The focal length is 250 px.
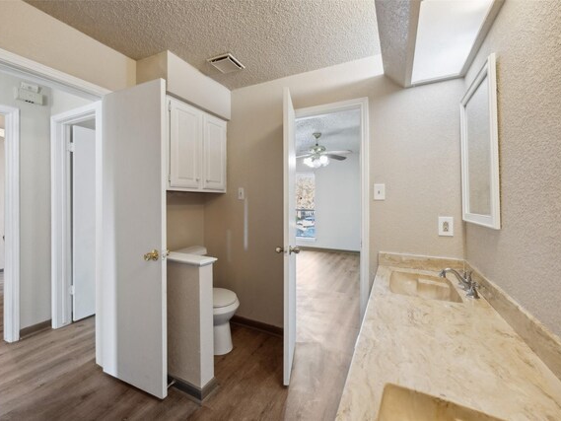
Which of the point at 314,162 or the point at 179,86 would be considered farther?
the point at 314,162

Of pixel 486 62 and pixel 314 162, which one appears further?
pixel 314 162

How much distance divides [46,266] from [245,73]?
267cm

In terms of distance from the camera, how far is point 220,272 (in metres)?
2.68

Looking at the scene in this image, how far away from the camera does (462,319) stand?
104cm

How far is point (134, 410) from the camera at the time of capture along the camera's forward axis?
150 centimetres

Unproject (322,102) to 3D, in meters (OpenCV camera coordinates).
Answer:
(0.36, -0.93, 2.16)

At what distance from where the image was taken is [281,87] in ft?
7.76

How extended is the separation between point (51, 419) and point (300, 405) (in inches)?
57.3

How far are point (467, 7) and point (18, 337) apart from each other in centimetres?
389

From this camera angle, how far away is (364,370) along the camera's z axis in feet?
2.34

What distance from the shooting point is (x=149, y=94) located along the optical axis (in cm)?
158

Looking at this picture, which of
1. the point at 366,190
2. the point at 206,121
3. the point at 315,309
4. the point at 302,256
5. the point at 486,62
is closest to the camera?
the point at 486,62

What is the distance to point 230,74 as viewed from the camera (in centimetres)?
227

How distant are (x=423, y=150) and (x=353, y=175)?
14.3 feet

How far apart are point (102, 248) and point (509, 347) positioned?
7.59 ft

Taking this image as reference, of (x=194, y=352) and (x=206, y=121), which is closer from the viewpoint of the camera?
(x=194, y=352)

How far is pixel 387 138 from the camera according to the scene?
6.22 feet

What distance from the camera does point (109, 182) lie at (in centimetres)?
177

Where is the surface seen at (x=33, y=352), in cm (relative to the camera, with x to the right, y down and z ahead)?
(-205, 118, 202)

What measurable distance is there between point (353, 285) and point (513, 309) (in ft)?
10.1

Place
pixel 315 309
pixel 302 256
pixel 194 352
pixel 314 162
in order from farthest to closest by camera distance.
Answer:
pixel 302 256 → pixel 314 162 → pixel 315 309 → pixel 194 352

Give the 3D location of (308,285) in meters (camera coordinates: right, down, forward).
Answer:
(0.42, 1.17, 3.93)
